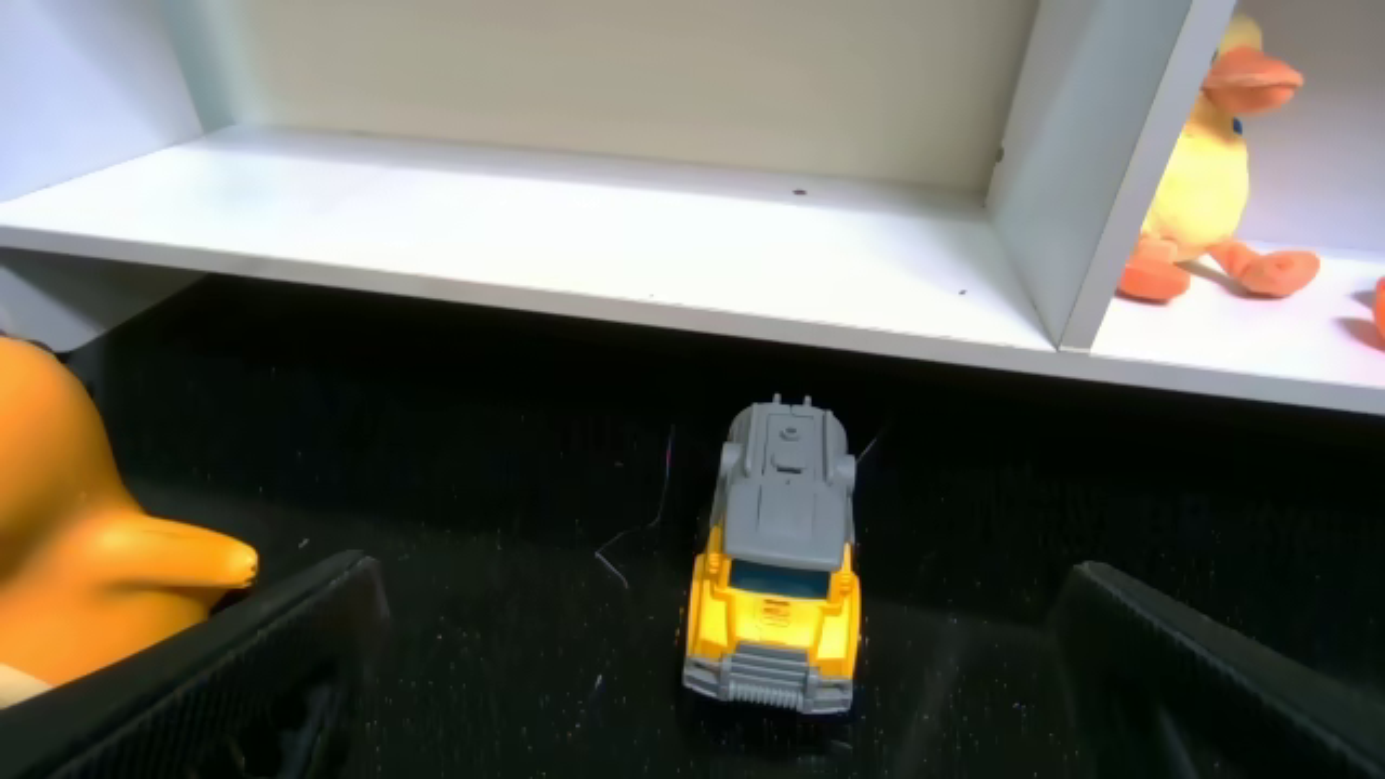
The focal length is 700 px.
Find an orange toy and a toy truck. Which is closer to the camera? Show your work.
Orange toy: pixel (117, 574), depth ~ 20.2 cm
Toy truck: pixel (775, 587), depth ~ 23.3 cm
Depths: 20.2 < 23.3
Closer to the camera: orange toy
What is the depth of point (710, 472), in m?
0.358
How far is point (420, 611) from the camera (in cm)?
27.9
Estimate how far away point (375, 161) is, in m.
0.445
